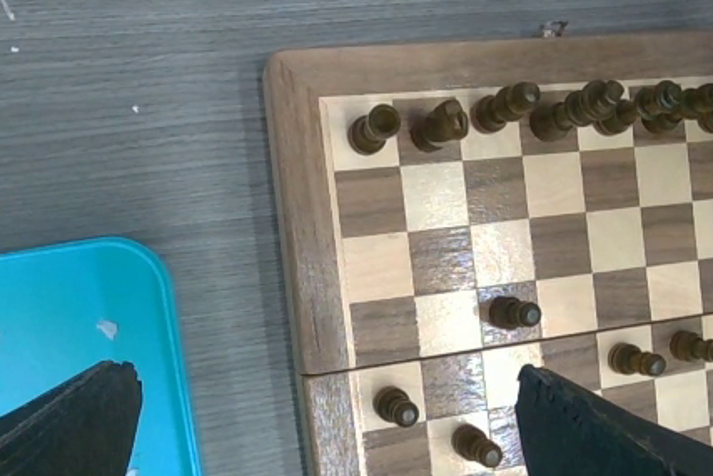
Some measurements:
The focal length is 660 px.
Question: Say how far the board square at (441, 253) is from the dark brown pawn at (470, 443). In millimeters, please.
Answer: Somewhere around 88 millimeters.

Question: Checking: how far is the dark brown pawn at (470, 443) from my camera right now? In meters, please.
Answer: Its depth is about 0.300 meters.

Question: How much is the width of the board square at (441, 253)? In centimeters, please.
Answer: 3.0 centimeters

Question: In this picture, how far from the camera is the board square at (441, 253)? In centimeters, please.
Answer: The depth is 30.2 centimeters.

